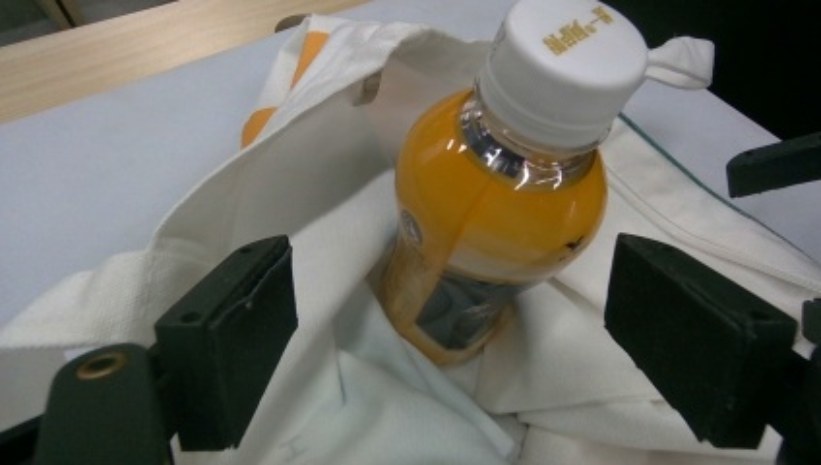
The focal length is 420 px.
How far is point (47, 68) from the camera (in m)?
0.29
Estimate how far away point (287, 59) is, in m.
0.23
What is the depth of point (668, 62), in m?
0.22
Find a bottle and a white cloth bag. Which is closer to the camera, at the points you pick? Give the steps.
Bottle: pixel (502, 179), depth: about 9.8 cm
White cloth bag: pixel (550, 402), depth: about 16.6 cm
Depths: 9.8 < 16.6
Closer: bottle
